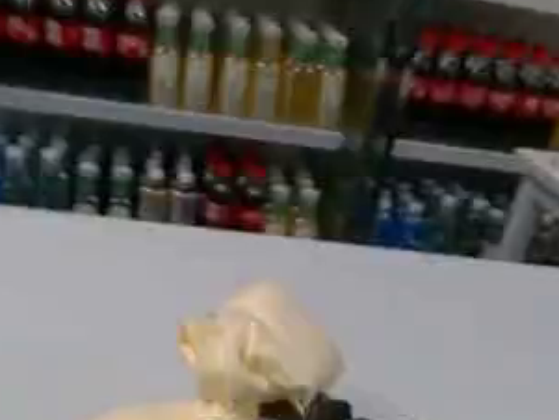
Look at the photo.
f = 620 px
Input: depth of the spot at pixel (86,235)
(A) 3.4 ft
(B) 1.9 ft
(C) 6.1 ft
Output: B
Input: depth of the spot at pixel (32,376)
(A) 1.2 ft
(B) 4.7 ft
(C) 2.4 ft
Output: A
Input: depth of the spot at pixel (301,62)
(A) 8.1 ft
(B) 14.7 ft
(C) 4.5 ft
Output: C
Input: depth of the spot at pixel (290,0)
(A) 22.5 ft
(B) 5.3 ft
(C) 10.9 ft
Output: B
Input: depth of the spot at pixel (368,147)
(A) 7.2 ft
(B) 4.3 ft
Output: B
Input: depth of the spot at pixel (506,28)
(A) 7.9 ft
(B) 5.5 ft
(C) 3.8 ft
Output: B
